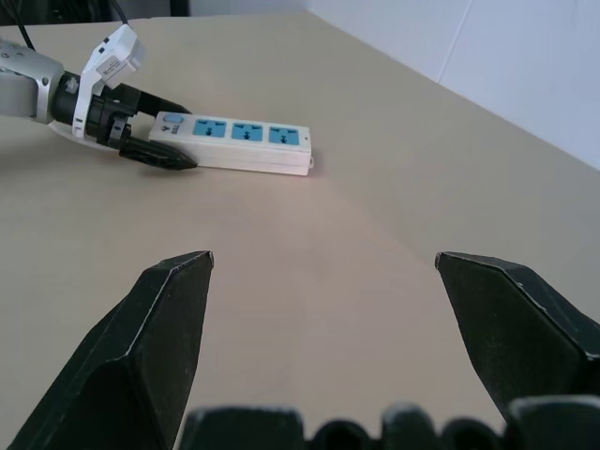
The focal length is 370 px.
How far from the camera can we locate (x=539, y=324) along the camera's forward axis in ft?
0.212

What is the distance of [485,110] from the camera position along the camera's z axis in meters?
0.672

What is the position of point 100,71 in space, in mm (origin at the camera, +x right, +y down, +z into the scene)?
(-176, -137, 333)

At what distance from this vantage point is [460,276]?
90 millimetres

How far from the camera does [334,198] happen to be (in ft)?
1.387

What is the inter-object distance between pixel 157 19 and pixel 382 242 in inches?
25.82

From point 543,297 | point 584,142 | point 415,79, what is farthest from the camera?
point 415,79

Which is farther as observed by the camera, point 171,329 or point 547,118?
point 547,118

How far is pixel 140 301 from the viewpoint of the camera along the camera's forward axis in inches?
2.63

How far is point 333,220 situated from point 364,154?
14.3 centimetres

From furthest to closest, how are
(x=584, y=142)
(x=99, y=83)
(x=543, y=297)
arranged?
(x=584, y=142)
(x=99, y=83)
(x=543, y=297)

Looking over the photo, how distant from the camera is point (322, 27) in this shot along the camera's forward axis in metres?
0.876

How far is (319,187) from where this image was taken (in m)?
0.432

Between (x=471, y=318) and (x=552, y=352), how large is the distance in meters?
0.024

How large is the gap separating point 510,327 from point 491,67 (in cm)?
65.2

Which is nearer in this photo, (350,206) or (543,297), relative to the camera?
(543,297)

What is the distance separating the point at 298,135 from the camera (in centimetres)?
42.6

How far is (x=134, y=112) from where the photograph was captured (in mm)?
360

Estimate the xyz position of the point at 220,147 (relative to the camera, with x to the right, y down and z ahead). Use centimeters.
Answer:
(-7.9, -8.0, 39.4)

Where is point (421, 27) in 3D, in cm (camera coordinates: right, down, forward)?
(22.7, -35.3, 66.9)

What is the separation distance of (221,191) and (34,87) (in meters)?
0.188

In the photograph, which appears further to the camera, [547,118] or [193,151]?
[547,118]

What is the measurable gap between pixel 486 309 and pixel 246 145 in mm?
347
